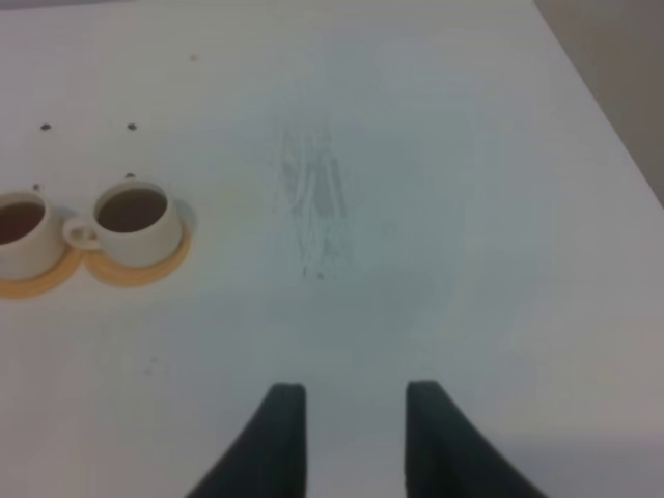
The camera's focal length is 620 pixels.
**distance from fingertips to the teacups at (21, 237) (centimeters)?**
34.3 cm

